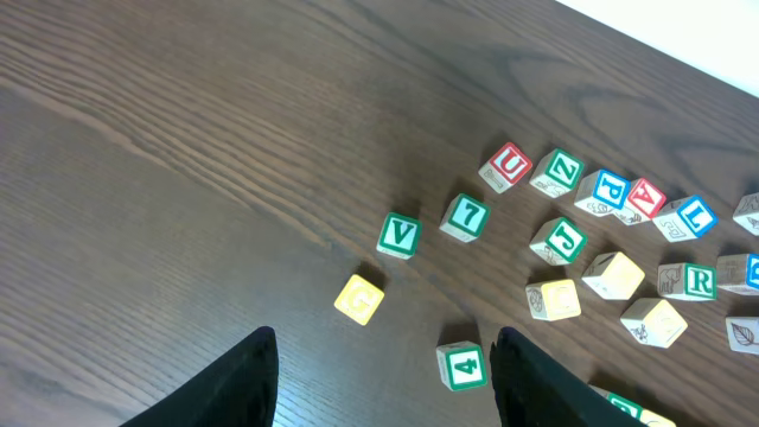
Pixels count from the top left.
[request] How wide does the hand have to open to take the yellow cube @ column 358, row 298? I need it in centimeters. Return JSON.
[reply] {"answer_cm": 3.2}
